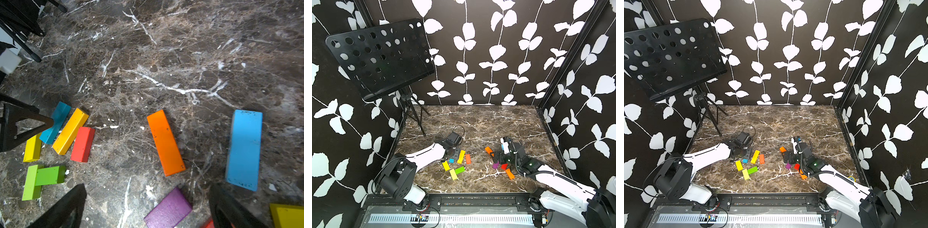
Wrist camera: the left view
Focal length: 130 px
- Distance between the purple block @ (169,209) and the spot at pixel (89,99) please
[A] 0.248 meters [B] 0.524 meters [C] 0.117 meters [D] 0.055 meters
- [A]
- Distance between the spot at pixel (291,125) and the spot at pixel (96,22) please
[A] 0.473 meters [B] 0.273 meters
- [A]
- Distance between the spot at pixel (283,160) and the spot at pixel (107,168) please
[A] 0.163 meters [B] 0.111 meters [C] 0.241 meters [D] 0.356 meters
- [C]
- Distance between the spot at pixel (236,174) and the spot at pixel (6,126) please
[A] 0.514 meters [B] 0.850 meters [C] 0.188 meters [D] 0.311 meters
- [D]
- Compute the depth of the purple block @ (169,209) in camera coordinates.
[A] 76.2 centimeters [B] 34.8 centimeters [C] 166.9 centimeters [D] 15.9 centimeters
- [D]
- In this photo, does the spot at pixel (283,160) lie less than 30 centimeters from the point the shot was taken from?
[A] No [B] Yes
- [B]
